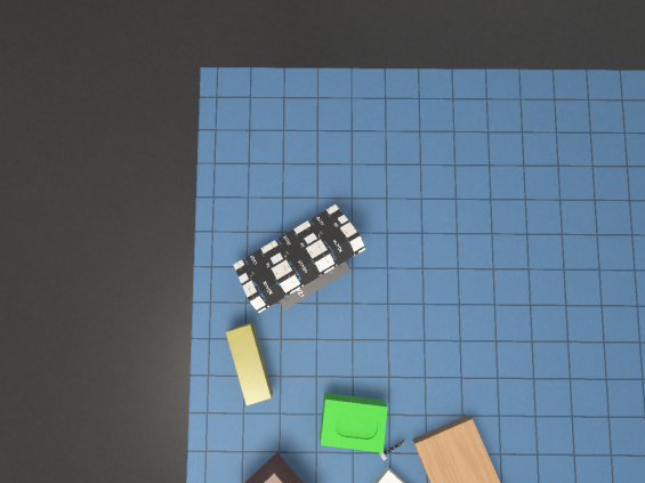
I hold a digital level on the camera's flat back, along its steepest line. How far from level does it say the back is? 5 deg
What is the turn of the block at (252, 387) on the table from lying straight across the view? 73 deg
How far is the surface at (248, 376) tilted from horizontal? 0 deg
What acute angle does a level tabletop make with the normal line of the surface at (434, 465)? 90 deg
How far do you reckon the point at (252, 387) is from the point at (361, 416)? 16.1 cm
